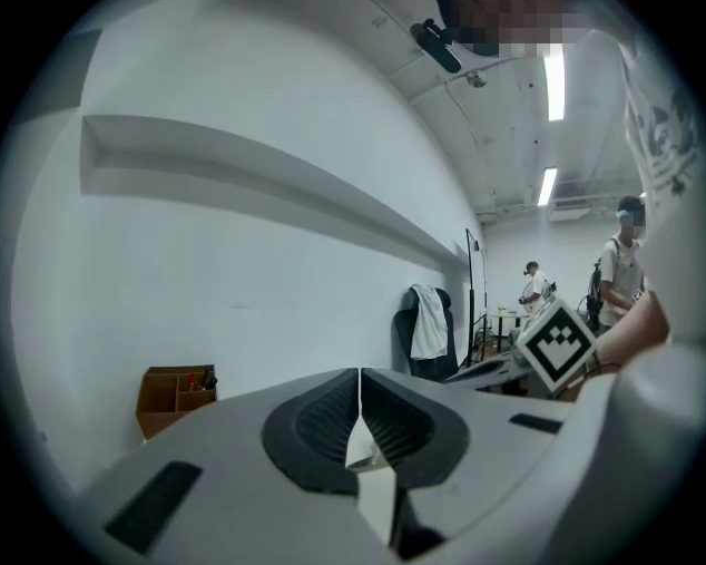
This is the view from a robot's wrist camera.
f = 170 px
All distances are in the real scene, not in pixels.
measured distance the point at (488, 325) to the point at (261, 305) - 4240 millimetres
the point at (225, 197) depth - 411 millimetres
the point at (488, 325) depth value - 3042 millimetres
